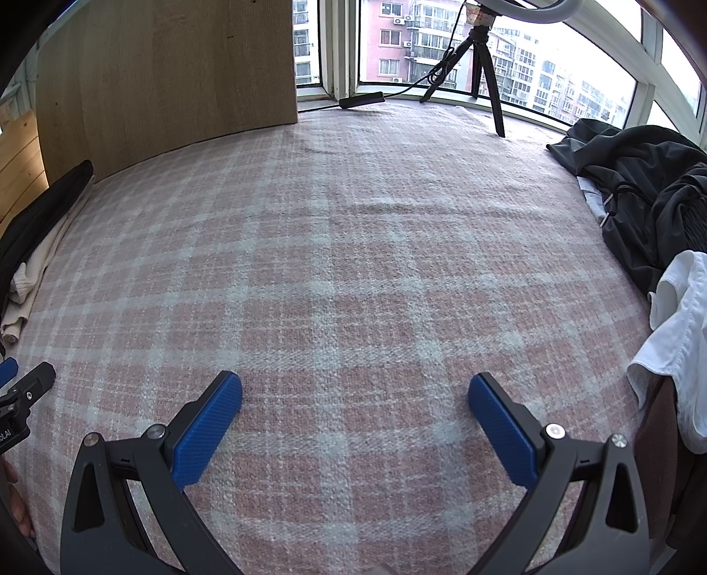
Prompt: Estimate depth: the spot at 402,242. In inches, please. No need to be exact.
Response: 7 in

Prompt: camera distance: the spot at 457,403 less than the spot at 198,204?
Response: Yes

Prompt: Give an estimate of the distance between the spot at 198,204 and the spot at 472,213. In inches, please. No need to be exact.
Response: 9 in

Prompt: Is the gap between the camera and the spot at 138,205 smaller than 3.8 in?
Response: No

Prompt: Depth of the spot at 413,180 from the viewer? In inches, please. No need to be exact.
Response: 8 in

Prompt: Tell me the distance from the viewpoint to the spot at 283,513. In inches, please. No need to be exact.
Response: 3 in

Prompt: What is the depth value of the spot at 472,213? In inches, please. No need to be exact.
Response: 7 in

